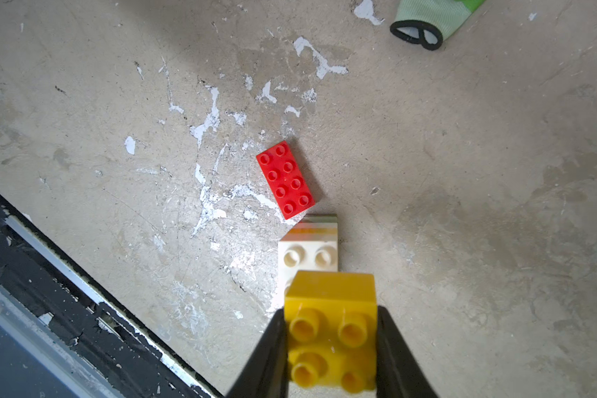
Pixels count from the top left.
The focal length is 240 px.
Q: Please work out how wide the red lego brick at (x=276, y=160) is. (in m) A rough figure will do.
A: 0.03
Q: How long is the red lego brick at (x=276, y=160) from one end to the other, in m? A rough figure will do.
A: 0.06
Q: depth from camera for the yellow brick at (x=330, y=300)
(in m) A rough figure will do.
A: 0.08
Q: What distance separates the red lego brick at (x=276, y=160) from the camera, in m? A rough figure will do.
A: 0.22
